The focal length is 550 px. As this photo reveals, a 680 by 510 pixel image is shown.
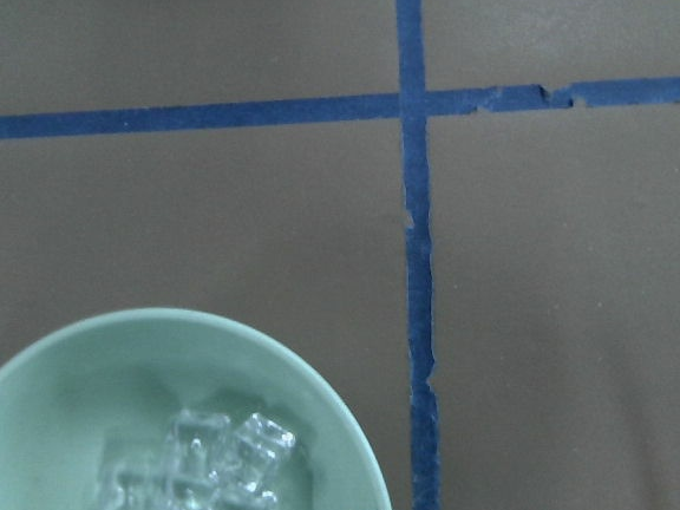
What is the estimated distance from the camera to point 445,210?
0.665ft

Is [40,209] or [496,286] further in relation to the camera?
[40,209]

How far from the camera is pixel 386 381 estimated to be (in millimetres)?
198

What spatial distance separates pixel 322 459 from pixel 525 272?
0.323ft

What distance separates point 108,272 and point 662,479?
215 millimetres

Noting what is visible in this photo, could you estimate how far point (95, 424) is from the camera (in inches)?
7.34

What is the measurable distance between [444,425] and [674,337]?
0.282ft

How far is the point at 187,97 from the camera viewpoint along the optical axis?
0.218 metres

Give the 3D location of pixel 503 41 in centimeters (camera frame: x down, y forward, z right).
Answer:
(-8.1, 20.7, 6.2)

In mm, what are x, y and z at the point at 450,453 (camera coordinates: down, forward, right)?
(70, 194, 39)

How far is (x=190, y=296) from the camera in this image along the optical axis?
0.685 feet

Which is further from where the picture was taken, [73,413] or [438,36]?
[438,36]

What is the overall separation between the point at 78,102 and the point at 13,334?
96 mm

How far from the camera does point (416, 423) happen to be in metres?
0.196

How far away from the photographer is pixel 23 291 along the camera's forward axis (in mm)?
216

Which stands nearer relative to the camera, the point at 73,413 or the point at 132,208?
the point at 73,413

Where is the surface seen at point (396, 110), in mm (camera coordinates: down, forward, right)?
(-55, 209, 21)

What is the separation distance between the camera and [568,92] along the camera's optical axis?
0.665 feet

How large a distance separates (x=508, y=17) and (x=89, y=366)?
197 millimetres

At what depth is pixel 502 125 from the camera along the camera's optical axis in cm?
20.4

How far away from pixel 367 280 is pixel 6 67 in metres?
0.175
